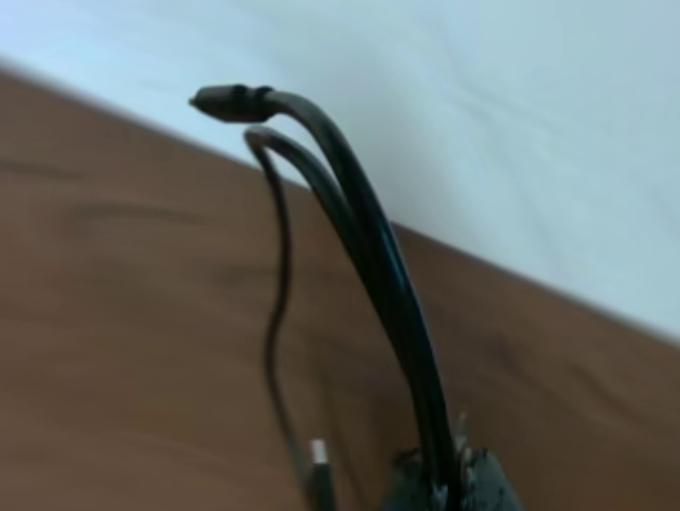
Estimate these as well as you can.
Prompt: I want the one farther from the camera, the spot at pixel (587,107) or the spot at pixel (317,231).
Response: the spot at pixel (317,231)

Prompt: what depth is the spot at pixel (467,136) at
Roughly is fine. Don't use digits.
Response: forty-three centimetres

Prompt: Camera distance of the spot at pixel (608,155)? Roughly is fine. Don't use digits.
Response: forty-one centimetres

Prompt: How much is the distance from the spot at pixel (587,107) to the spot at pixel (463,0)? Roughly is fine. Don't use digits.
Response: eleven centimetres

